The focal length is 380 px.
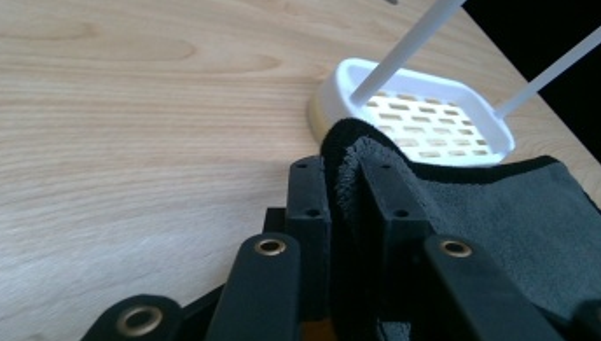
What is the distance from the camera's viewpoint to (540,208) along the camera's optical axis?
0.749ft

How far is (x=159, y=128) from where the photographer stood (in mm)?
141

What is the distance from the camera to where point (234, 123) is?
0.163 metres

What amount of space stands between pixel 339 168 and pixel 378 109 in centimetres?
12.2

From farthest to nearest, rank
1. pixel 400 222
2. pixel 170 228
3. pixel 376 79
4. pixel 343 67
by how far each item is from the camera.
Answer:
pixel 343 67
pixel 376 79
pixel 170 228
pixel 400 222

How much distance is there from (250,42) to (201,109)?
0.223 ft

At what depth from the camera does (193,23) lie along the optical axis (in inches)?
7.47

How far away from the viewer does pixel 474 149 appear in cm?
25.3

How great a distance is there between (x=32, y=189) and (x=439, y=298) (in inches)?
4.21

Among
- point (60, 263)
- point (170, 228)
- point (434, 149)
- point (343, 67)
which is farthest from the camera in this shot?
point (434, 149)

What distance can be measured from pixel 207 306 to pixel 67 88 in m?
0.104

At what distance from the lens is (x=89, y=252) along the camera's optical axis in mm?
103

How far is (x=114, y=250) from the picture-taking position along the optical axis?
0.107 metres

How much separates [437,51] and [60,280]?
0.380 meters

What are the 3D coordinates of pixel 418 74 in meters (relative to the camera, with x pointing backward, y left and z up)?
(-0.240, -0.075, 0.061)

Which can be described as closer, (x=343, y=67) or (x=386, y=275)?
(x=386, y=275)

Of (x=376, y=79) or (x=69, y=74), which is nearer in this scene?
(x=69, y=74)

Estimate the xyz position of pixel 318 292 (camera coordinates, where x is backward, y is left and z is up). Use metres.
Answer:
(-0.078, -0.004, -0.025)

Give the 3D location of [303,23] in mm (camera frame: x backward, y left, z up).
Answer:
(-257, -2, 100)

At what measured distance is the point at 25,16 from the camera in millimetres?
137

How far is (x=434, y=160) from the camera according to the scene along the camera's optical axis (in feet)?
0.703

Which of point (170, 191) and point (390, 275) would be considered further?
point (170, 191)

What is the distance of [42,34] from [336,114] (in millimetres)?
119
